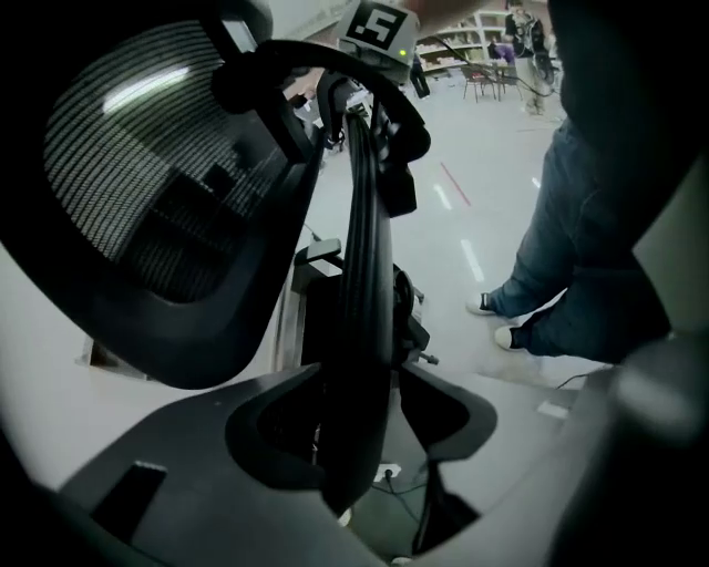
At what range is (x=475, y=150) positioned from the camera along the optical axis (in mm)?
1283

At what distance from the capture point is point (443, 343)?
2.887 ft

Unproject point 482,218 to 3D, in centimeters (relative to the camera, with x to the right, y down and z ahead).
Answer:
(93.6, -48.3, 102.9)

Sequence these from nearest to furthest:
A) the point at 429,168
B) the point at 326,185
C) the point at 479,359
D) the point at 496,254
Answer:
1. the point at 479,359
2. the point at 496,254
3. the point at 429,168
4. the point at 326,185

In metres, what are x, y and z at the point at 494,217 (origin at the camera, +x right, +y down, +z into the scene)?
(1.021, -0.488, 0.986)

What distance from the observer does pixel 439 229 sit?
3.800 ft

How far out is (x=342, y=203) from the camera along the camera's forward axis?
68.42 inches

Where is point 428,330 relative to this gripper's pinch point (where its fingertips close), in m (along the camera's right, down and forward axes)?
(0.423, 0.232, 0.835)

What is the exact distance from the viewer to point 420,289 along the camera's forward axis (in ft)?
3.478

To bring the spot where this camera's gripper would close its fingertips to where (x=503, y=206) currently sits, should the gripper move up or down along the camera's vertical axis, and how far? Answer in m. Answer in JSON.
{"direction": "up", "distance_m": 0.646}

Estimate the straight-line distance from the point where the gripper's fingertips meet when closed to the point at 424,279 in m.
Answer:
1.064

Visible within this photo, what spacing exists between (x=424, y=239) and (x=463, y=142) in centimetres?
151.5

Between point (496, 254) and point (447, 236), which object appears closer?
point (496, 254)

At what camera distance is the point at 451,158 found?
1.376 meters

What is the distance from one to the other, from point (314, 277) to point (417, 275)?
68.1cm

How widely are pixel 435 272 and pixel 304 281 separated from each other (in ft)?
2.831

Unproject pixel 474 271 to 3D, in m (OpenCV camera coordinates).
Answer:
(0.752, -0.073, 0.938)

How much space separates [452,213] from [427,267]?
524 millimetres

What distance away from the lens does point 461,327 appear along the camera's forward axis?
2.854 feet

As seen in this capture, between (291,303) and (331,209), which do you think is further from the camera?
(331,209)

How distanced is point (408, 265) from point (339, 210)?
1.010 meters

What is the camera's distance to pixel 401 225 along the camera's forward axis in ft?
4.331

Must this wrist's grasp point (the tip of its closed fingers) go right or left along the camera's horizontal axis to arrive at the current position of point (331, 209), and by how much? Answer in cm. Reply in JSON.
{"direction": "left", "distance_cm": 28.7}

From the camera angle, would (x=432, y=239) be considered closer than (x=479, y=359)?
No

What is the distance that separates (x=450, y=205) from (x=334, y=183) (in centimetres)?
154.0

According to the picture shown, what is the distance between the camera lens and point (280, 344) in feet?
1.932

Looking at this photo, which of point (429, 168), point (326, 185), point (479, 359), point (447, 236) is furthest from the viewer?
point (326, 185)
